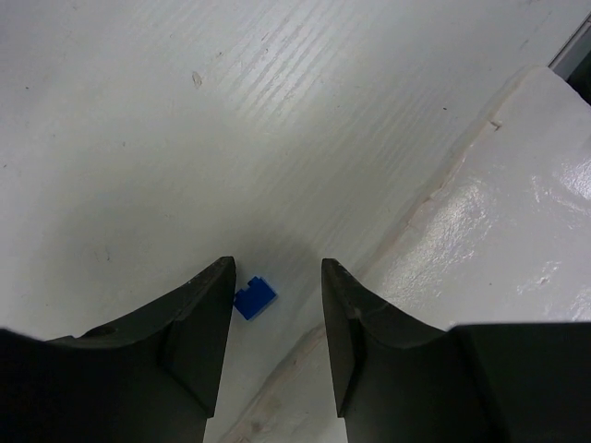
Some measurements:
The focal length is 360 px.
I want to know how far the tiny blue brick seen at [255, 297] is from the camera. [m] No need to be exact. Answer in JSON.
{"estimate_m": 0.15}
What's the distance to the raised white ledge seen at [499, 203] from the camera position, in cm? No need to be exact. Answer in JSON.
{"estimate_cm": 16}
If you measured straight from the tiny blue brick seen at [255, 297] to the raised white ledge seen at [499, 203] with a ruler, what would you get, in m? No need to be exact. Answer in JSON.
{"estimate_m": 0.11}
